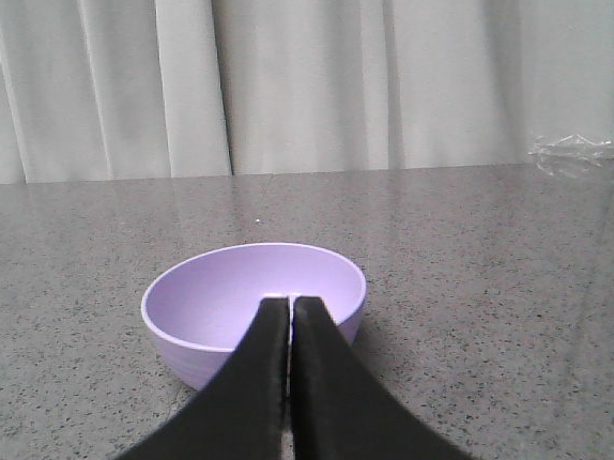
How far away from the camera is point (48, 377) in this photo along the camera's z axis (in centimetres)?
34.4

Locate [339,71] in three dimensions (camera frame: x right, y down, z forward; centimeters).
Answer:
(4.6, -22.4, 74.1)

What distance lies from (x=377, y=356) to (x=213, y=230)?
0.936 ft

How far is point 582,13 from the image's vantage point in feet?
2.309

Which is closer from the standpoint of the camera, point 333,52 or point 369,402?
point 369,402

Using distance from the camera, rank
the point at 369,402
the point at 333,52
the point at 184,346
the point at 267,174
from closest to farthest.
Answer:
the point at 369,402, the point at 184,346, the point at 333,52, the point at 267,174

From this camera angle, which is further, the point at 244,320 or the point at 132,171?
the point at 132,171

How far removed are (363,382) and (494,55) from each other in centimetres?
72.7

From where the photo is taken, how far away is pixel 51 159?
802 mm

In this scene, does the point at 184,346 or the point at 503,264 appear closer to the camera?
the point at 184,346

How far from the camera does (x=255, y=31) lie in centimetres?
74.5

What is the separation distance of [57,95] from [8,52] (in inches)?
3.29

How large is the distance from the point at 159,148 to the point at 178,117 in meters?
0.061

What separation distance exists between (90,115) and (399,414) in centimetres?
81.2

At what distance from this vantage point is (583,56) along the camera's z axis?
72.4 cm

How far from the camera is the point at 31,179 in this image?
2.652 feet

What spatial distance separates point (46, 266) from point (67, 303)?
0.092 m

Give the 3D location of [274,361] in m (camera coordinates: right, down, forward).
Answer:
(-0.005, 0.022, 0.089)

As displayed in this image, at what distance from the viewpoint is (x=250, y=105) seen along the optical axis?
772 mm

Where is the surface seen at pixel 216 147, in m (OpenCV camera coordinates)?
(-0.134, -0.122, 0.775)

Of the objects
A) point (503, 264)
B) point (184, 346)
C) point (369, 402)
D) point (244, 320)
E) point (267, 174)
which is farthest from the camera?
point (267, 174)

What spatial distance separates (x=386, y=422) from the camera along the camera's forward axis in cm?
7.3

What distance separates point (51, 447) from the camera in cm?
28.5
